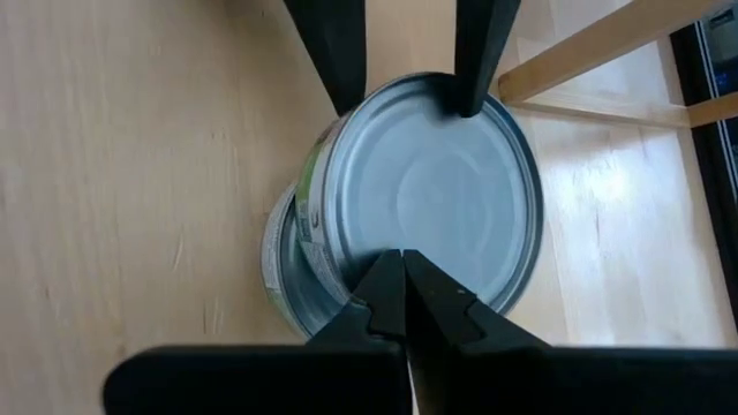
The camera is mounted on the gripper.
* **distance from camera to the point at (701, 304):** 0.31 m
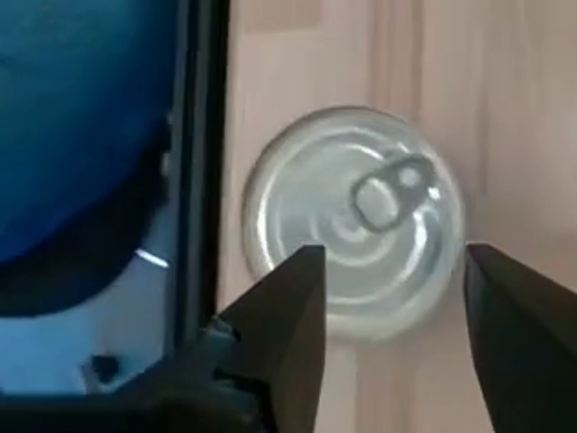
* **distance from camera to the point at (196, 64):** 0.30 m
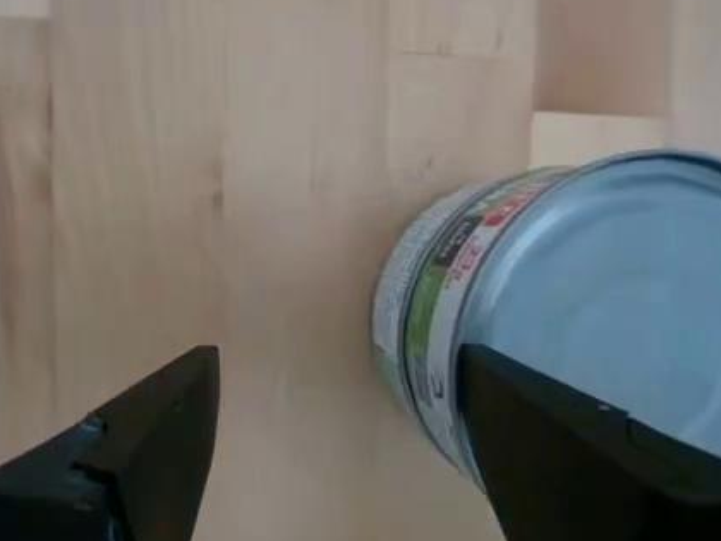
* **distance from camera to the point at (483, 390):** 0.10 m
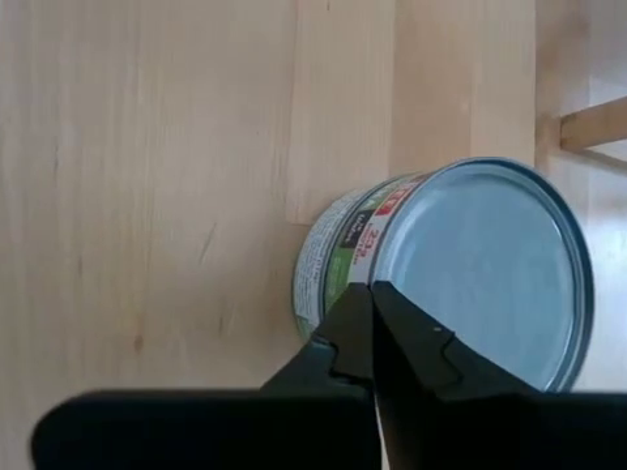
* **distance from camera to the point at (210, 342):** 0.15 m
